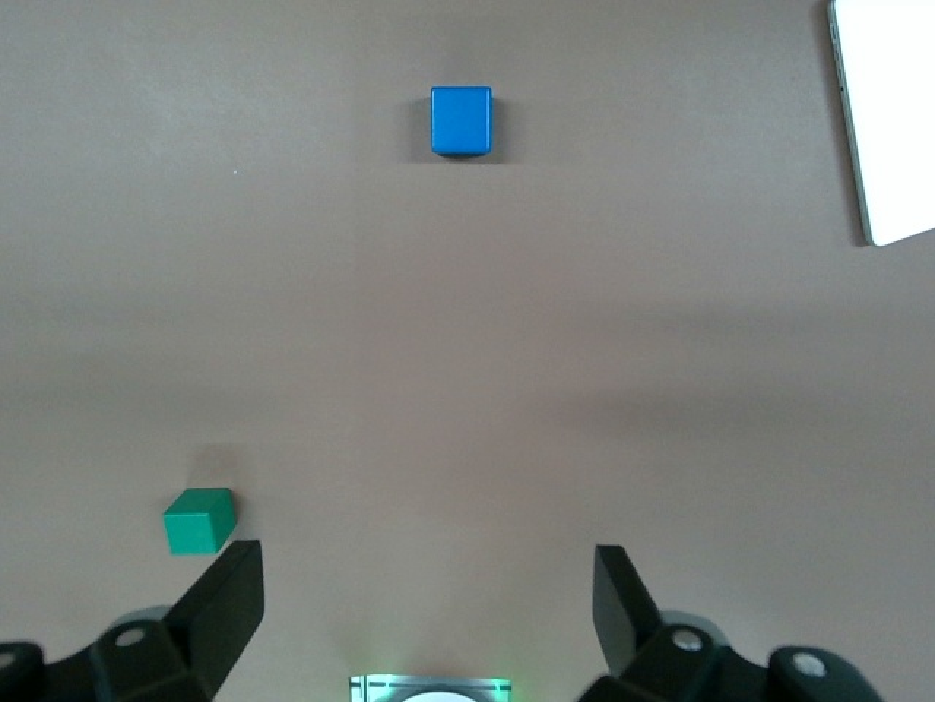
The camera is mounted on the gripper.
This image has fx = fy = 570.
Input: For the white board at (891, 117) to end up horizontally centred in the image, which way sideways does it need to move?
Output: Left
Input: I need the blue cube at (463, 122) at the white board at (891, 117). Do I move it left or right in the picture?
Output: Right
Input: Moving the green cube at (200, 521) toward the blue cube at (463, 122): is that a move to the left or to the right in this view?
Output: Right
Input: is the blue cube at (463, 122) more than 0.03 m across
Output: Yes
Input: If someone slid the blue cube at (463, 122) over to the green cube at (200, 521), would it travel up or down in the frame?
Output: Down
